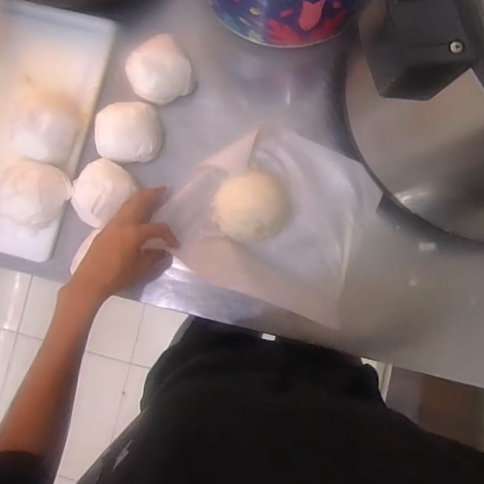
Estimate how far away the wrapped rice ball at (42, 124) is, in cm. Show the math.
Edges: (55, 94), (37, 161)
Physical size: about 9.4 cm
Size in the image = sqrt((55 - 37)^2 + (161 - 94)^2) = 69 px
Focal length: about 420 px
Depth = focal length * physical size / size in the image = 420 * 9.4 / 69 = 57.2 cm
